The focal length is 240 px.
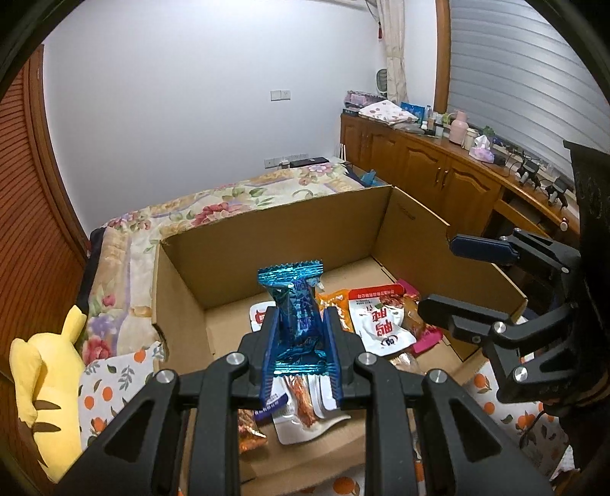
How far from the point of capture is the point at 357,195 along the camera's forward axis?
0.28 metres

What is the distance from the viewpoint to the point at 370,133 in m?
1.66

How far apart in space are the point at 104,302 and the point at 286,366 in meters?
0.71

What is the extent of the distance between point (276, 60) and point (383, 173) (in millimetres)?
1261

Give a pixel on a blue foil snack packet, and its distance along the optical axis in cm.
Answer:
(297,316), 11.4 cm

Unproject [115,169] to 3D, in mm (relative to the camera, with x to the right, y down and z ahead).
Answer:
(-1473, -656, 1304)

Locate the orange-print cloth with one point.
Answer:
(114, 385)

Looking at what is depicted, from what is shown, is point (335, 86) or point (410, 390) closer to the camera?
point (410, 390)

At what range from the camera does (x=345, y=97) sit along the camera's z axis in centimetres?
178.8

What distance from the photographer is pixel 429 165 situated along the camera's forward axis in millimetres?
1273

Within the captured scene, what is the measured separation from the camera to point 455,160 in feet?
3.53

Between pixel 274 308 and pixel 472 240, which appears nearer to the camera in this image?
pixel 274 308

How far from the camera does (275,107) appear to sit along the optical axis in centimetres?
163.4

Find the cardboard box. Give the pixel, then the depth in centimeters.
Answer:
(289, 244), 28.6 centimeters

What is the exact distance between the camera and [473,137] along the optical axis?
1.04 metres

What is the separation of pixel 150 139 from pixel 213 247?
173.5cm

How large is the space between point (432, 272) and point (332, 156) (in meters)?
2.15

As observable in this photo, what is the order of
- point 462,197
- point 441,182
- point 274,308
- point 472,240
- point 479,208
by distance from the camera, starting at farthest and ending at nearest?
point 441,182, point 462,197, point 479,208, point 472,240, point 274,308

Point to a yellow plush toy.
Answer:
[45,385]

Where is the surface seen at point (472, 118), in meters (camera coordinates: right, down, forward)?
(1.234, -0.981, 1.159)

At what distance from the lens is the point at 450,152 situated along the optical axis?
3.580 ft
